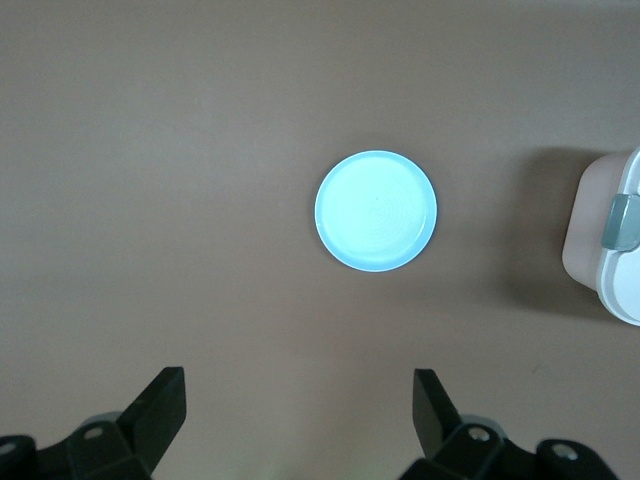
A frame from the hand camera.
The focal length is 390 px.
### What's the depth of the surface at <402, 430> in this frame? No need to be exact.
That's 0.67 metres.

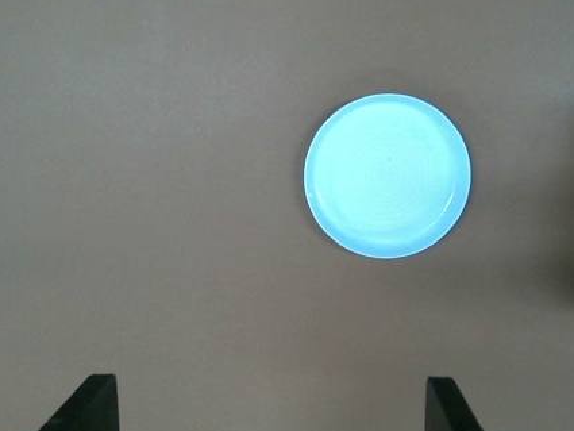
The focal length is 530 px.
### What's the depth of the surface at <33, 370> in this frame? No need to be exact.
That's 0.69 metres.

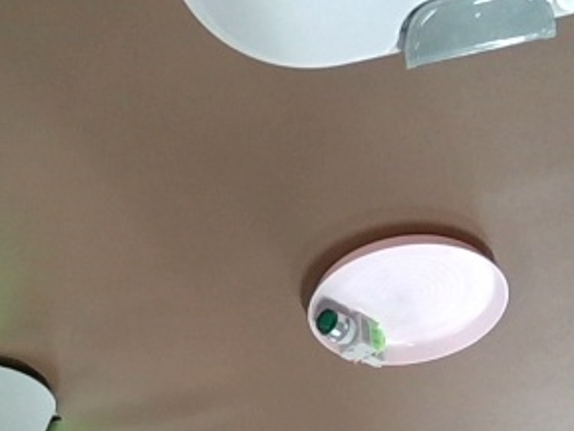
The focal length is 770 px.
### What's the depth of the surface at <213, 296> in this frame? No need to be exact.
That's 0.70 metres.

